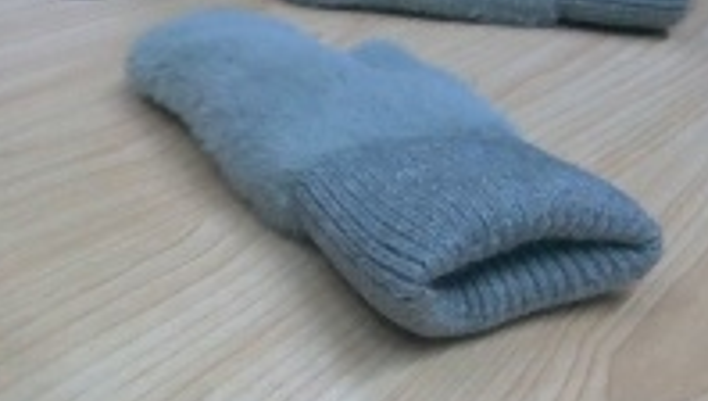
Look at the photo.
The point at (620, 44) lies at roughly 39 cm from the camera.
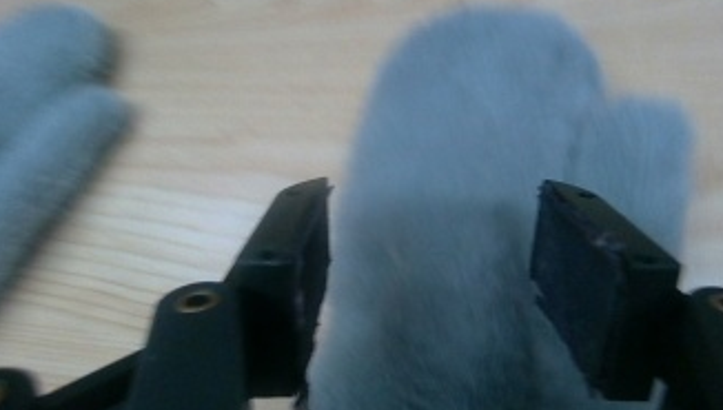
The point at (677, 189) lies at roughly 15 cm from the camera.
